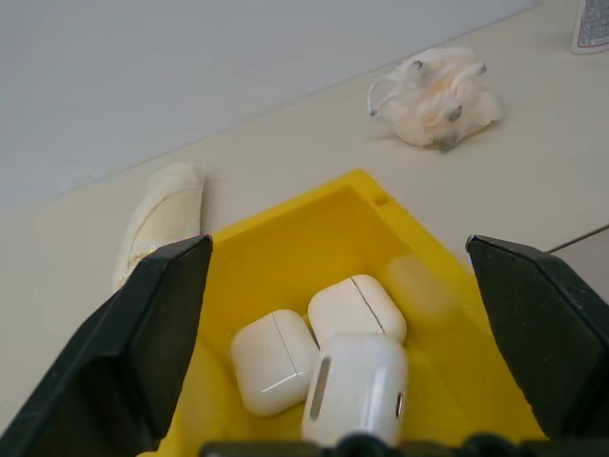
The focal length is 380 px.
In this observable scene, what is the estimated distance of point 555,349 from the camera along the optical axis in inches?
2.69

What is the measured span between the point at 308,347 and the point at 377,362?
3.6cm

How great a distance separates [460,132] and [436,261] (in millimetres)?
195

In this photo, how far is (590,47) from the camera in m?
0.359

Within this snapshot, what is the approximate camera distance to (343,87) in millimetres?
474

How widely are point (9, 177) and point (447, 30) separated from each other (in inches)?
22.21

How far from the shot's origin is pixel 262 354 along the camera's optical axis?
0.176 meters

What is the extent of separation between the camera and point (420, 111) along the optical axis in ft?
0.939

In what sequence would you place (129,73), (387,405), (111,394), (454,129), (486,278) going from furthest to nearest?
(129,73)
(454,129)
(387,405)
(486,278)
(111,394)

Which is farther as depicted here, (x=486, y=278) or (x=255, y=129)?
(x=255, y=129)

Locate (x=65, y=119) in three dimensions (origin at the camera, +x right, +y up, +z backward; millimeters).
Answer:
(-270, 127, -418)

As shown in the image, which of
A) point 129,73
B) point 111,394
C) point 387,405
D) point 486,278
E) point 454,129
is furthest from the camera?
point 129,73

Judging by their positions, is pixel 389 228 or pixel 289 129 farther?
pixel 289 129

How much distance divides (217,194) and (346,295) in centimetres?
21.3

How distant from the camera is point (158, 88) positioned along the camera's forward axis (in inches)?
16.73

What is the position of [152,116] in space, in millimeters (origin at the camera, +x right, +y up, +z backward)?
(-178, 136, -438)

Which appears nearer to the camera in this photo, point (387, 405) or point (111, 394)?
point (111, 394)

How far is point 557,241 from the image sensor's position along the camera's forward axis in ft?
0.683

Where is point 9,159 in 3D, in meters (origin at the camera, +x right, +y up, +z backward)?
(-0.336, 0.083, -0.423)

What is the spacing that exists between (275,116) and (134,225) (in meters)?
0.257

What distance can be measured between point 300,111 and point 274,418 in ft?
1.258

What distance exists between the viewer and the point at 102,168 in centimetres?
45.2

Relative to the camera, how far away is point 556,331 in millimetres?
68
